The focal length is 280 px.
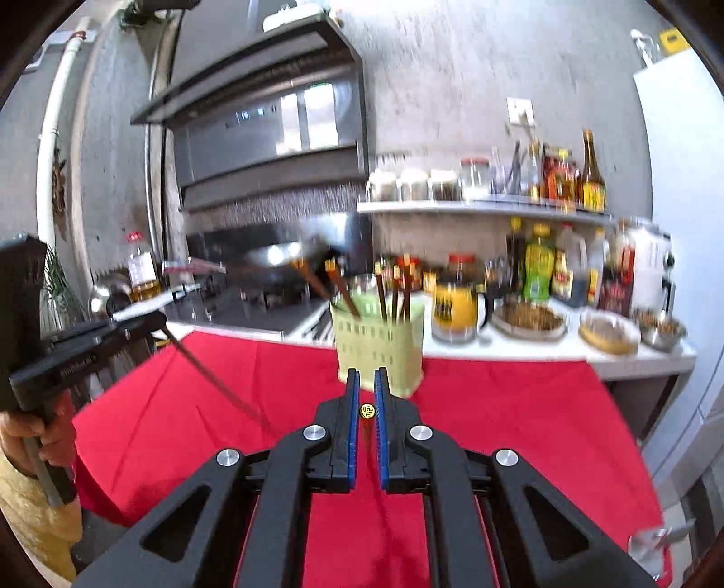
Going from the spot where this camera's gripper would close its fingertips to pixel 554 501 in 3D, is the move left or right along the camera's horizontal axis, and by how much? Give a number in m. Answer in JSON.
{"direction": "right", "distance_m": 0.043}

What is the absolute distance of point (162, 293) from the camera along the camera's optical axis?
1.153m

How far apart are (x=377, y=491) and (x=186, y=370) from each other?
47.6 centimetres

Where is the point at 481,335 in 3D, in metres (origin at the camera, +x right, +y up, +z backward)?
(0.268, -0.061, -0.601)

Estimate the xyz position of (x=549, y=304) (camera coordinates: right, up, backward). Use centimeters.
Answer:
(57.2, 1.4, -73.4)

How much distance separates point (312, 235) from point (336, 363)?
1.956 ft

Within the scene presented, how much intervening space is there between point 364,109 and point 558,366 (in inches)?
34.61

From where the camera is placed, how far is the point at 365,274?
978mm

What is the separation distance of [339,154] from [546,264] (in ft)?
2.452

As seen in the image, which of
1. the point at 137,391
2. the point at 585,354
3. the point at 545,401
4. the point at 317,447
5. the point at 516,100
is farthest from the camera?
the point at 516,100

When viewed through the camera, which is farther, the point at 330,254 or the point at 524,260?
the point at 330,254

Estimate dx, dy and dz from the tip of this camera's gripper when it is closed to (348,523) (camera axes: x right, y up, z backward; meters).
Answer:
(-0.019, -0.188, -0.100)

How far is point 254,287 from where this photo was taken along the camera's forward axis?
0.752 meters

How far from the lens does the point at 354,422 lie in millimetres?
85

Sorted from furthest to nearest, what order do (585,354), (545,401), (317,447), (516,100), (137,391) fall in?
1. (516,100)
2. (585,354)
3. (137,391)
4. (545,401)
5. (317,447)

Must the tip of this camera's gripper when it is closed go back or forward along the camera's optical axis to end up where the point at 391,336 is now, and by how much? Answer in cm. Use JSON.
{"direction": "forward", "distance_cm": 26.9}

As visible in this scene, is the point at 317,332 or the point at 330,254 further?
the point at 330,254

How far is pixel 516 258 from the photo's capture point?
769mm

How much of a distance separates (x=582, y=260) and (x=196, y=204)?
150.6 centimetres

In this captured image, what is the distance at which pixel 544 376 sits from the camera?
42.1cm

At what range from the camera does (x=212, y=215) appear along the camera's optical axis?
3.486ft

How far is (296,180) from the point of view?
2.893 ft

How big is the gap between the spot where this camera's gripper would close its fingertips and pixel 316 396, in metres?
0.340

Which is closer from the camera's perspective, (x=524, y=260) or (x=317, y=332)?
(x=317, y=332)

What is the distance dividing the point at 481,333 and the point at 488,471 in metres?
0.598

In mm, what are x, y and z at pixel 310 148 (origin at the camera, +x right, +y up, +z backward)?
(-182, 536, -805)

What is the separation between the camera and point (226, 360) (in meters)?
0.548
